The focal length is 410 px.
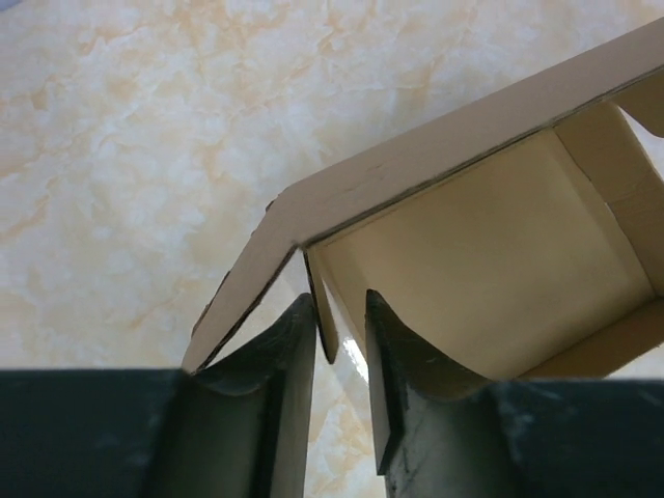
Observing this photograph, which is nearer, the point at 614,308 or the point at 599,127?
the point at 599,127

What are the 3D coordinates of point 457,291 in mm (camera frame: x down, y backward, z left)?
(36, -354, -105)

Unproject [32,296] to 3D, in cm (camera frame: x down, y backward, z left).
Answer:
(4.0, -34.7, 26.4)

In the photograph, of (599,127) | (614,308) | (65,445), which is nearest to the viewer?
(65,445)

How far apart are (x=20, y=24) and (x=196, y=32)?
159mm

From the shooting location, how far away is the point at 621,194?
34.5 cm

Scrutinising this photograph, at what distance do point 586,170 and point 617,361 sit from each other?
0.17m

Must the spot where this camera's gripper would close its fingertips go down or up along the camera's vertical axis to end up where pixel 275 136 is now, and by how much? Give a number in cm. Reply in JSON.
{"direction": "up", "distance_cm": 12.1}

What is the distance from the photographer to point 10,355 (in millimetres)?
342

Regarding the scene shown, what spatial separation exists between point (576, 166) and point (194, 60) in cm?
36.2

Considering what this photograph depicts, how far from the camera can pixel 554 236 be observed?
360 millimetres

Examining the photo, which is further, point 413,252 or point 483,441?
point 413,252

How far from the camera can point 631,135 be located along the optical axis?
0.31m

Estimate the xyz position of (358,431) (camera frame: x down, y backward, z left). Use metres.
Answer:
(0.154, -0.343, -0.018)

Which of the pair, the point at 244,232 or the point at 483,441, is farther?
the point at 244,232

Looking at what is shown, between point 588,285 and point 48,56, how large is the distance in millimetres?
529

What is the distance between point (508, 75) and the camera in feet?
1.23

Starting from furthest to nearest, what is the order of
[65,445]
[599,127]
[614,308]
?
[614,308], [599,127], [65,445]

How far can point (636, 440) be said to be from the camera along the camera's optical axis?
30 mm

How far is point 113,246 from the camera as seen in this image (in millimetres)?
352

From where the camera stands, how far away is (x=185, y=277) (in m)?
0.35

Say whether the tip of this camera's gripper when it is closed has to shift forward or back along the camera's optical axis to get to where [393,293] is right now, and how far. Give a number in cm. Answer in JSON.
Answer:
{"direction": "forward", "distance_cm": 20.4}

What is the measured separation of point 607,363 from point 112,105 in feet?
1.55

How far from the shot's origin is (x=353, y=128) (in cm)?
36.5

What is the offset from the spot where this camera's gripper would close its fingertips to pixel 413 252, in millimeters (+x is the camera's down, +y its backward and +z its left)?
(-17, -207, -66)

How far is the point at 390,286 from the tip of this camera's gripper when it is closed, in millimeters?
210

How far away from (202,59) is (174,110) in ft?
0.18
